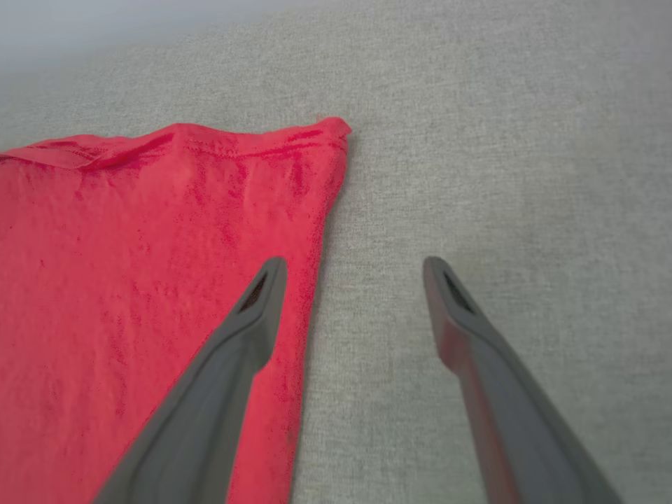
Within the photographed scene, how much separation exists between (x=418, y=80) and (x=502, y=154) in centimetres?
6.8

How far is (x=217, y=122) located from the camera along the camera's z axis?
21.7 cm

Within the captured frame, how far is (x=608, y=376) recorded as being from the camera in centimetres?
13.9

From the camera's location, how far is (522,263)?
0.16m

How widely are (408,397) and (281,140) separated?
149 mm

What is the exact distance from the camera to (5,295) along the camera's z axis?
8.60 inches

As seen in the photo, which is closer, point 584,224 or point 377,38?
point 584,224

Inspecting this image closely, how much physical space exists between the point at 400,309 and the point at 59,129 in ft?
0.92

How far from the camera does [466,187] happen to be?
171 mm

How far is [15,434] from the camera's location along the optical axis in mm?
191

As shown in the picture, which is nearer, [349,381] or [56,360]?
[349,381]

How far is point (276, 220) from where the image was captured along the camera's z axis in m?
0.18

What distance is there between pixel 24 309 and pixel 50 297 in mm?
21

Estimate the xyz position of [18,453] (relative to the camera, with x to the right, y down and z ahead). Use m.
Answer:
(-0.178, 0.113, 0.187)

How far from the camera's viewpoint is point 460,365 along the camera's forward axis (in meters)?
0.08

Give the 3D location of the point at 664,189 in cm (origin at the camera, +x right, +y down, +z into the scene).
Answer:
(15.9, -3.0, 15.3)

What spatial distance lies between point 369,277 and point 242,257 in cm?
6.9

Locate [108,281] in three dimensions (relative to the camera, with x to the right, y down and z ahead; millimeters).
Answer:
(-133, 17, 201)

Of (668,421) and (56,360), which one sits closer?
(668,421)

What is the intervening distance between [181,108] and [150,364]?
0.534 ft

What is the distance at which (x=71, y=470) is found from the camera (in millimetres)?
178
